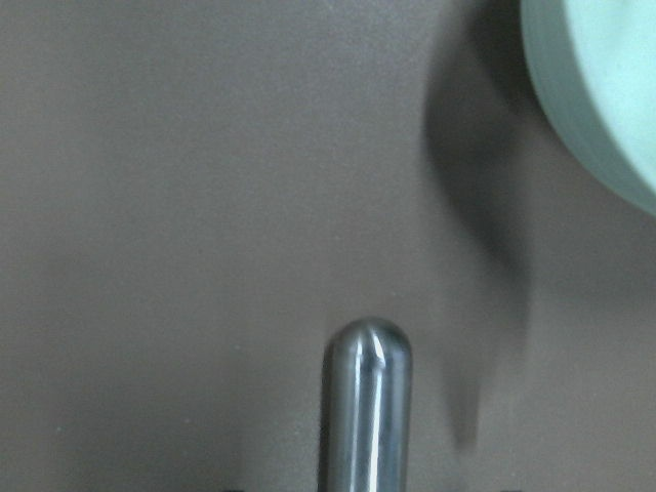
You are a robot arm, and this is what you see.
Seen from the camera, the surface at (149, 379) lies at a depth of 0.15 m.
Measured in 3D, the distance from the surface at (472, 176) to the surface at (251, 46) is 0.08 m.
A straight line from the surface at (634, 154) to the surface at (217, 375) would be 0.13 m long.
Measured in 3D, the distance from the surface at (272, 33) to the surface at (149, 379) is 0.11 m.
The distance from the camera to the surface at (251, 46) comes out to 0.14 m.
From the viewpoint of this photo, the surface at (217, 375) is 0.15 m away.
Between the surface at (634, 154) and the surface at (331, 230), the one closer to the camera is the surface at (634, 154).
